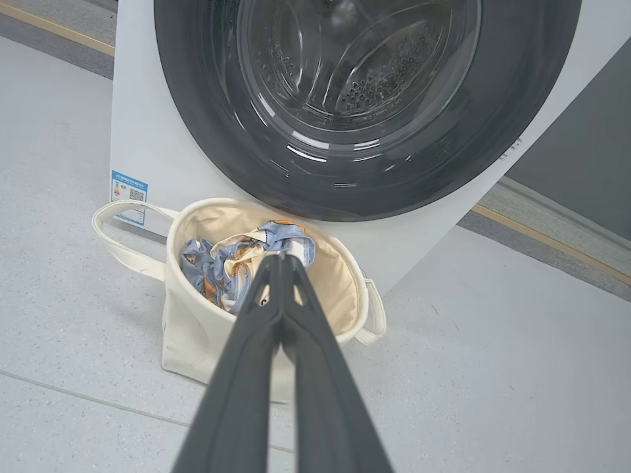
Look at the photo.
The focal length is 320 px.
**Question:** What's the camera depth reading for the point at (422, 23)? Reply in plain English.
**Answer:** The image puts the point at (422, 23) at a depth of 38.8 centimetres.

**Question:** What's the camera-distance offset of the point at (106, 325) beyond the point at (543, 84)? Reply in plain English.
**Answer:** Compared with the point at (543, 84), the point at (106, 325) is farther from the lens by 12.5 centimetres.

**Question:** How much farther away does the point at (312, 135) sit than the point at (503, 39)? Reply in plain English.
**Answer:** In this image, the point at (312, 135) is behind the point at (503, 39) by roughly 12.5 centimetres.

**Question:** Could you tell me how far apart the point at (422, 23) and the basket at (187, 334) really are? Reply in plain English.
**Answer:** Going straight from the point at (422, 23) to the basket at (187, 334) covers 50.7 centimetres.

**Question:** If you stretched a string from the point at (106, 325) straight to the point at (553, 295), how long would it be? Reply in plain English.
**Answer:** The straight-line distance between the point at (106, 325) and the point at (553, 295) is 141.3 centimetres.

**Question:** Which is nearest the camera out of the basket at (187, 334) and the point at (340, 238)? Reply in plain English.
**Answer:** Between the basket at (187, 334) and the point at (340, 238), the one more in the foreground is the basket at (187, 334).

